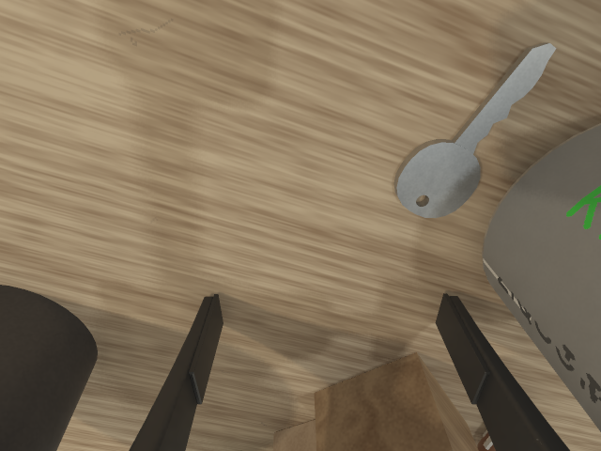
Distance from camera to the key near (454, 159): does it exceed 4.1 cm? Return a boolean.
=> True
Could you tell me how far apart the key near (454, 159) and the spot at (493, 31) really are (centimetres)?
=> 3.2
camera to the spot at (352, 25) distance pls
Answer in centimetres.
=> 8.3
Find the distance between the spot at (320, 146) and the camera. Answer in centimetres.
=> 9.8
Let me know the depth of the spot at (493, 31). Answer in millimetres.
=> 83
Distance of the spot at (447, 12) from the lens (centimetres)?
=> 8.1
